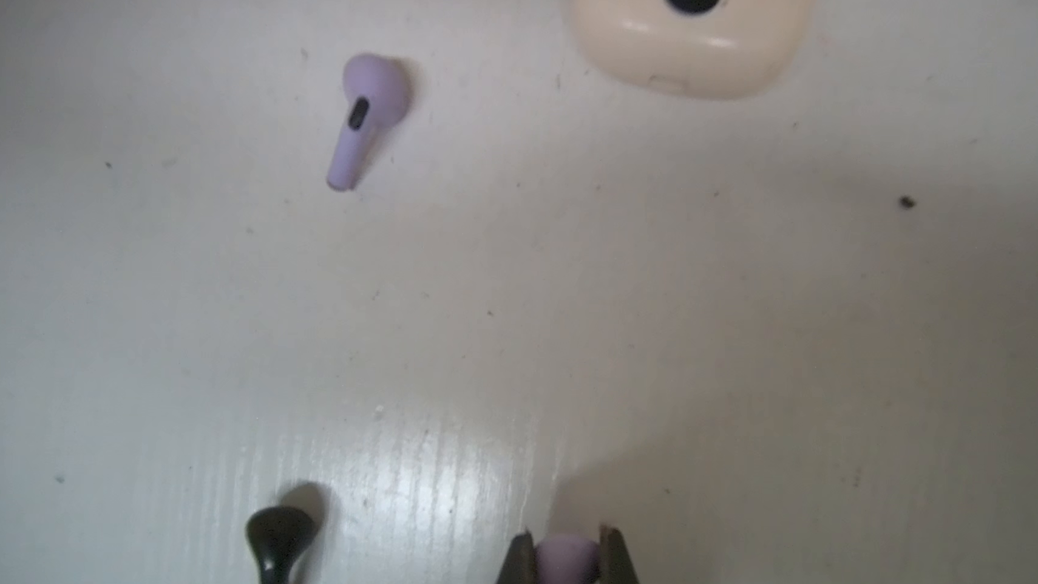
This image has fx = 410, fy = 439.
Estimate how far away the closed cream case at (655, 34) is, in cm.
9.0
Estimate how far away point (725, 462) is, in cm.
10.3
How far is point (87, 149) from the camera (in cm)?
11.5
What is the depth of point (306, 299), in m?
0.109
